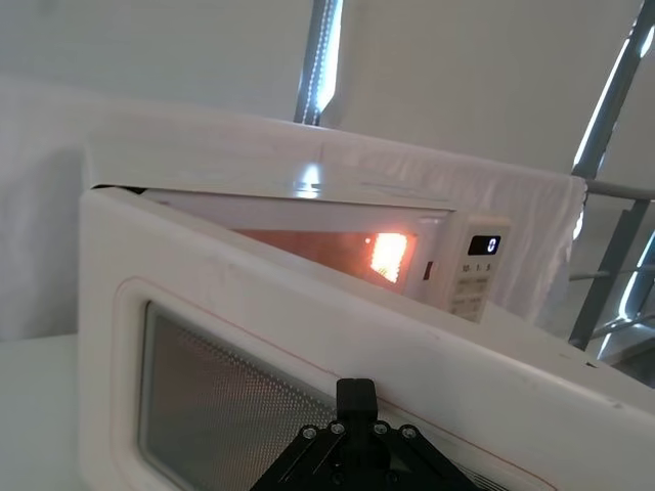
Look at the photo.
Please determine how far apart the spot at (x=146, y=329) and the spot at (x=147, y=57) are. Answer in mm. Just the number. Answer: 656
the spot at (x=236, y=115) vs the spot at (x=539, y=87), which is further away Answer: spot at (x=539, y=87)
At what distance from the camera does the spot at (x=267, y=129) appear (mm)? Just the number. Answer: 639
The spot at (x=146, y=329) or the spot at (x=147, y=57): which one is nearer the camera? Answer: spot at (x=146, y=329)
